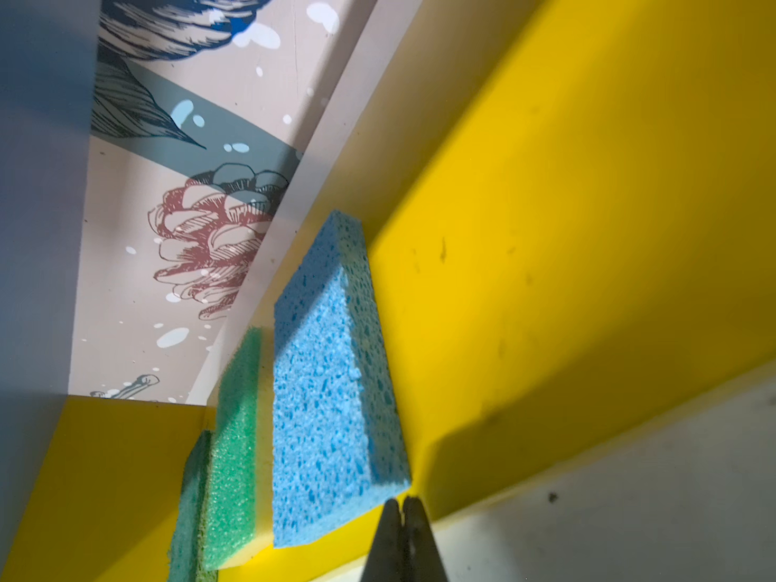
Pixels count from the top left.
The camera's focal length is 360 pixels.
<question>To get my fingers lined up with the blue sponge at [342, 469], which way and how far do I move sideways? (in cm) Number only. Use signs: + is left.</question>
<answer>1.9</answer>
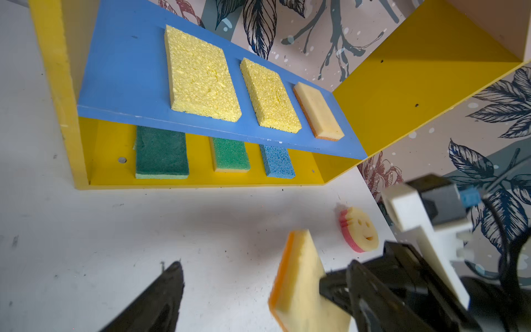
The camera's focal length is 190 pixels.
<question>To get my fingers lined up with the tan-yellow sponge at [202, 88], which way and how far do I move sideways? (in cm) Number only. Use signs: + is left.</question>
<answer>7.0</answer>
